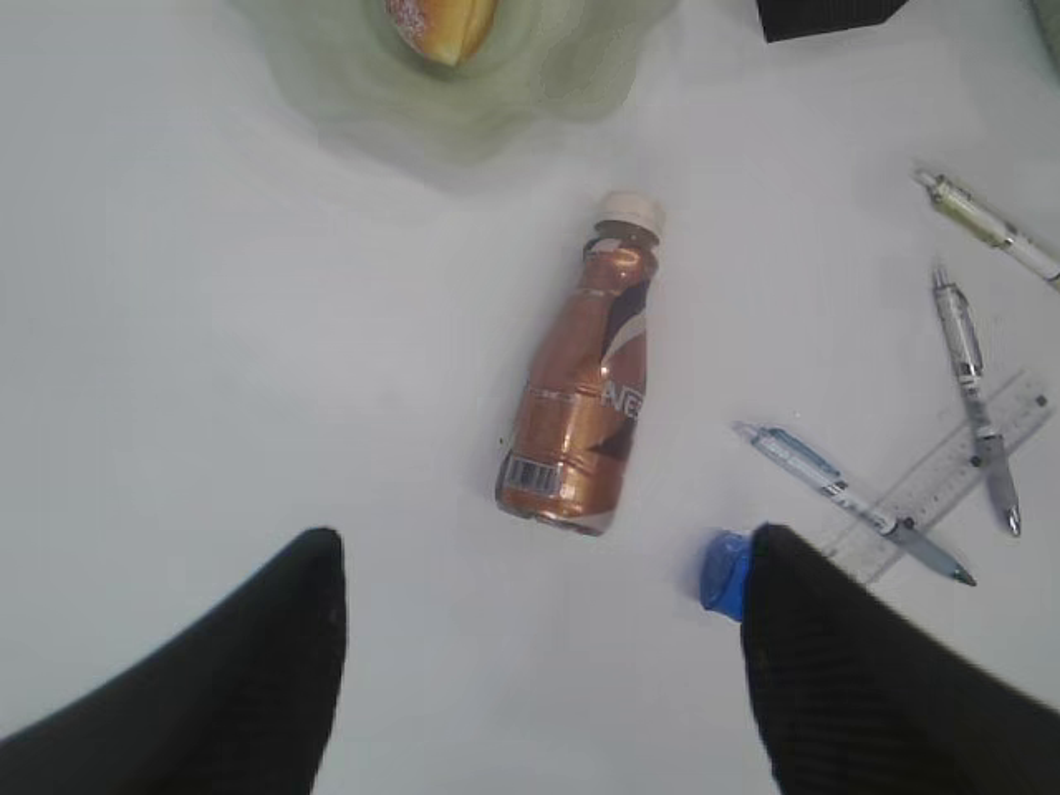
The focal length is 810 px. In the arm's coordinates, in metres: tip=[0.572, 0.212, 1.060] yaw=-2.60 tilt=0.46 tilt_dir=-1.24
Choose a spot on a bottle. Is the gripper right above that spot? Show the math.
Bottle: at (583, 396)
Spot straight below the gripper: (475, 482)
Offset right in the image ≈ 0.046 m
Offset up in the image ≈ 0.041 m
Image right, in the arm's axes = (cos(yaw), sin(yaw)) = (cos(-2.60), sin(-2.60)) = (-0.857, -0.516)
Image up, in the arm's axes = (-sin(yaw), cos(yaw)) = (0.516, -0.857)
Move = offset right * image right + offset up * image up = 0.046 * (-0.857, -0.516) + 0.041 * (0.516, -0.857) = (-0.018, -0.059) m
Goal = tip + move = (0.572, 0.212) + (-0.018, -0.059) = (0.554, 0.153) m
Distance to move = sqrt((-0.018)^2 + (-0.059)^2) = 0.062 m
Lined up (within 0.02 m)? 0.062 >= 0.02, so no
